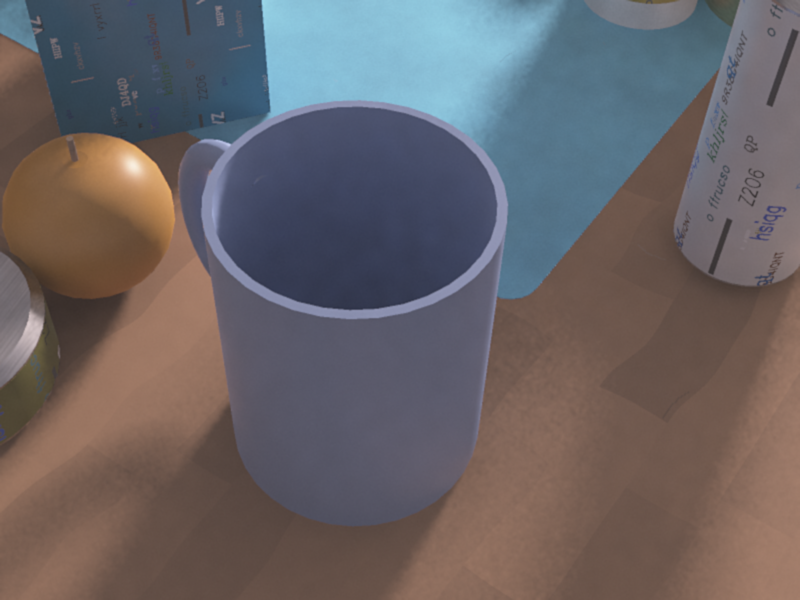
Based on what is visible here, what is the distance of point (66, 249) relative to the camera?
0.413m

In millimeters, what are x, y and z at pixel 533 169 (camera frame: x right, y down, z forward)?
(58, -57, 505)

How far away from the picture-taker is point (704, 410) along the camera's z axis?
1.396 ft

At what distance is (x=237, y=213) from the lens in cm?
36.3

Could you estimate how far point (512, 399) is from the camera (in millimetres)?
427

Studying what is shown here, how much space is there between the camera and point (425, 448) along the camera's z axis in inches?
14.42

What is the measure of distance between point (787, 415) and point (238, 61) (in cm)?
26.6

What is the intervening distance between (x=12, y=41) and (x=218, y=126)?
0.391 ft

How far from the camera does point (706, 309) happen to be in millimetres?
457

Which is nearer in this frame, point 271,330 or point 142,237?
point 271,330

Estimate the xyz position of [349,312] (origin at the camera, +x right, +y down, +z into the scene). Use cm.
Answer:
(-1.3, 0.3, 30.8)

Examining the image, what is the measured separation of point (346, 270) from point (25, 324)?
4.45 inches

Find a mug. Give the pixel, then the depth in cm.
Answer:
(351, 244), 40.9 cm

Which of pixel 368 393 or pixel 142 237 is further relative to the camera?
pixel 142 237

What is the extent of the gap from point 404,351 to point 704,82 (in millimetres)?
290

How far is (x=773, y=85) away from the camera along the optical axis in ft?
1.274

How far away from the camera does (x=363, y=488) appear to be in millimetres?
373

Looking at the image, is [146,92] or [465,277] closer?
[465,277]
